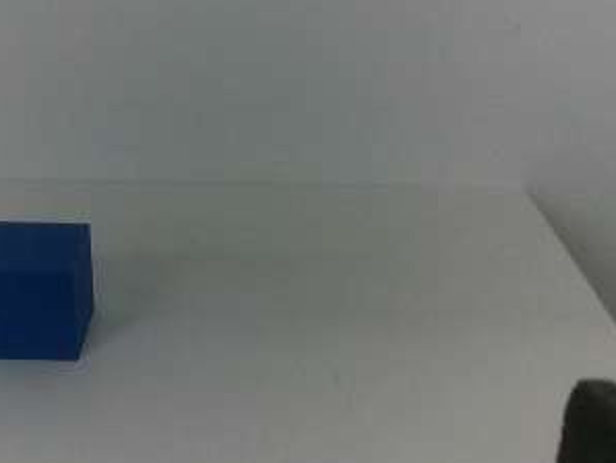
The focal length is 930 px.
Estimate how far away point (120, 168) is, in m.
0.654
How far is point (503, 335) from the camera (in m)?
0.485
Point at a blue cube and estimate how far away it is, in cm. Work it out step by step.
Pixel: (27, 290)
Endpoints: (29, 222), (29, 358)
Apparent size = 358 - 222 = 136 px
Actual size: about 6.9 cm
Depth = focal length * actual size / apparent size = 930 * 6.9 / 136 = 47.2 cm
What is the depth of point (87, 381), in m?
0.444
